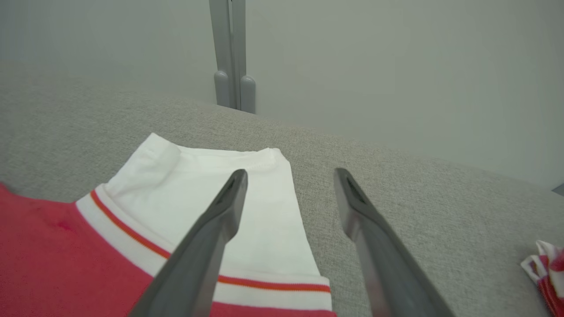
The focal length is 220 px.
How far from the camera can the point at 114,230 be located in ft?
0.413

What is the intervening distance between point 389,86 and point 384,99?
0.111 ft

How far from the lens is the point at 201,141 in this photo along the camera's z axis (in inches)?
8.21

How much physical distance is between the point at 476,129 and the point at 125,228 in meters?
0.686

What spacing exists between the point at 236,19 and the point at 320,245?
49.5cm

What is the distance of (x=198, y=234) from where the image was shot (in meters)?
0.072

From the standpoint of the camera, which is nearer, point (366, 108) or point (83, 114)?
point (83, 114)

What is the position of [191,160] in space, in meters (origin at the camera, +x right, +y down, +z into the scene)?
(-0.074, 0.003, 0.179)

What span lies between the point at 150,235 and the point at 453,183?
0.889ft

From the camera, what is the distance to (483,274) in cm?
15.1

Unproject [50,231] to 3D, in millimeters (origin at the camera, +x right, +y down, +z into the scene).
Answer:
(-138, 44, 123)

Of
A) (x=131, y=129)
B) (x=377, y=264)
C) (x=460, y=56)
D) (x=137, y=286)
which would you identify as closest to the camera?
(x=377, y=264)

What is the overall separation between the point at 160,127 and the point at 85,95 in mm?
113

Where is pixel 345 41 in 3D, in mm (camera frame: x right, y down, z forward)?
(132, -239, 445)

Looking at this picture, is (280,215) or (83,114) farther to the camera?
(83,114)

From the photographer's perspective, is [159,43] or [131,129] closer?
[131,129]

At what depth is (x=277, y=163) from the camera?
0.192 meters

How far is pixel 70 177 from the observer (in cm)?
16.1

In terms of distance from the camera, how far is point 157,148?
0.158 metres

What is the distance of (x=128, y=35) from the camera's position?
0.542 m

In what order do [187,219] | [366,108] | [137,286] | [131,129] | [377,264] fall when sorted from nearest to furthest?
[377,264] < [137,286] < [187,219] < [131,129] < [366,108]

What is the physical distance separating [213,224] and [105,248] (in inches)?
3.62

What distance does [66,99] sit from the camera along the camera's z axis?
0.754ft
